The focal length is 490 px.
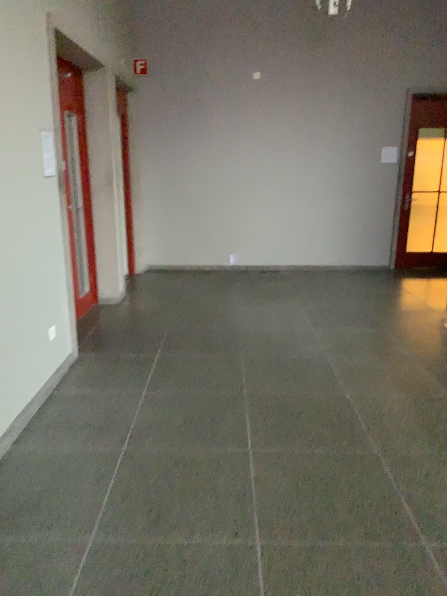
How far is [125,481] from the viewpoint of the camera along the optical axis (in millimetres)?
2400

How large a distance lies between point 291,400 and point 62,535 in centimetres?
167

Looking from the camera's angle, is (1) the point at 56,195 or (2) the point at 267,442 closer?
(2) the point at 267,442

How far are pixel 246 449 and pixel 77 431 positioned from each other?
3.26 ft

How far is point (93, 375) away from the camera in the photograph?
363 centimetres

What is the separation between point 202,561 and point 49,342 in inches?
76.1

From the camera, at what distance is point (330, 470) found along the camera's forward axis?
8.25ft

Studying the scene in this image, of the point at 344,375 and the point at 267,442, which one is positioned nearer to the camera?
the point at 267,442

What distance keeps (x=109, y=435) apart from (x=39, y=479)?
480 millimetres

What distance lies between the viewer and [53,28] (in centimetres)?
348

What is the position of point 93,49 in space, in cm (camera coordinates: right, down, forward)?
(-117, -219, 445)

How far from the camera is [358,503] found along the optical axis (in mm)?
2273

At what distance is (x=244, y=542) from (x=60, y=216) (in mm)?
2608

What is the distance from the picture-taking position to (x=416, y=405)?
3205 millimetres

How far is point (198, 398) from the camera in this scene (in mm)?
3287

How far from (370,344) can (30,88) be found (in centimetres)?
327

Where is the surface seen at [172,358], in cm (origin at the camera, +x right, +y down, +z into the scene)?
(-40, 54, 394)

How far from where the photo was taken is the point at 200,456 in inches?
103

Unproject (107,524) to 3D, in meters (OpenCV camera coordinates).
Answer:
(-0.50, 1.00, 2.12)

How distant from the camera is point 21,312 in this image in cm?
293

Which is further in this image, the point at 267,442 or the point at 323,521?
the point at 267,442

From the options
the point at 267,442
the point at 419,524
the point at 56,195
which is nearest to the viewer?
the point at 419,524

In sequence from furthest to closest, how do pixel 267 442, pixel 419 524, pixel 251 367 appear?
1. pixel 251 367
2. pixel 267 442
3. pixel 419 524
